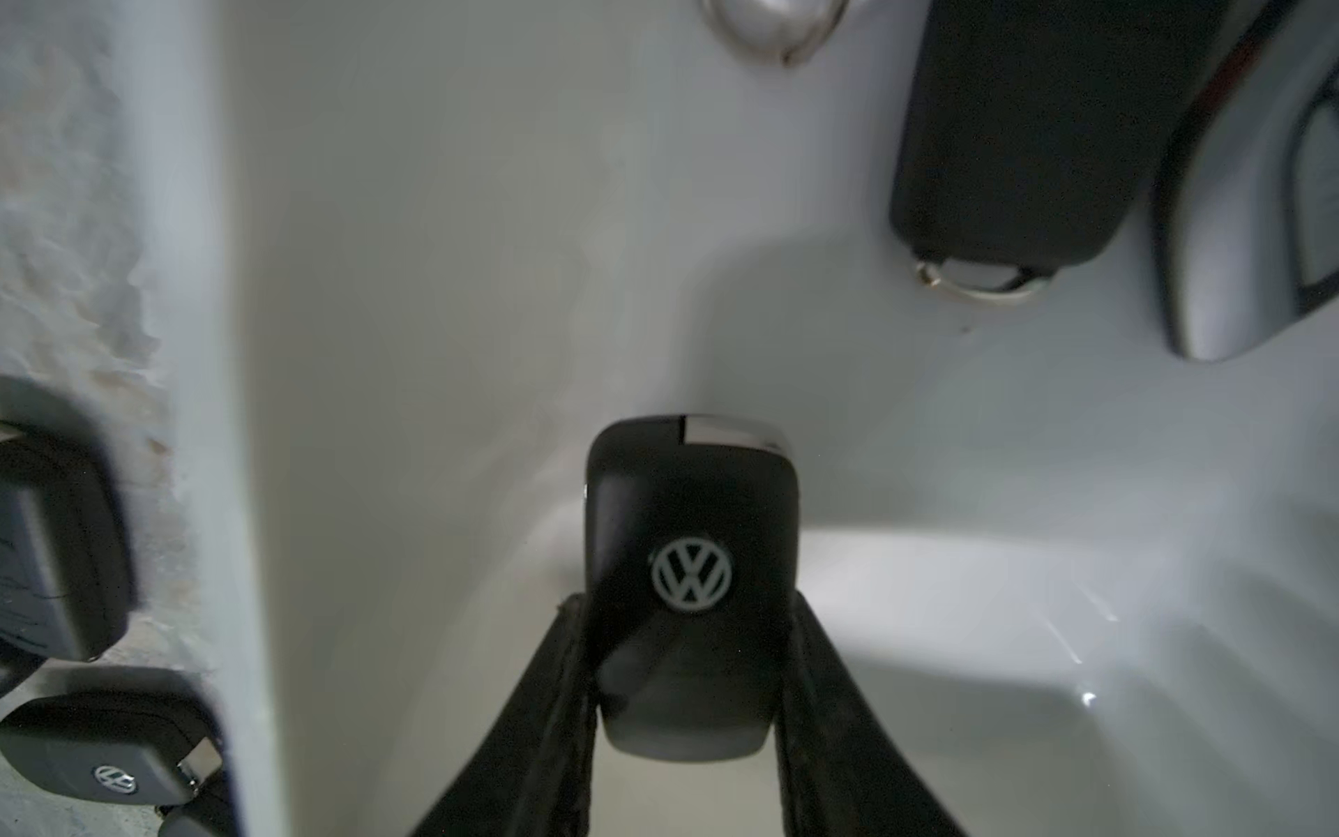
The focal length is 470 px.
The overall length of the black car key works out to 5.9 cm.
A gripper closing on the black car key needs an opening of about 3.4 cm.
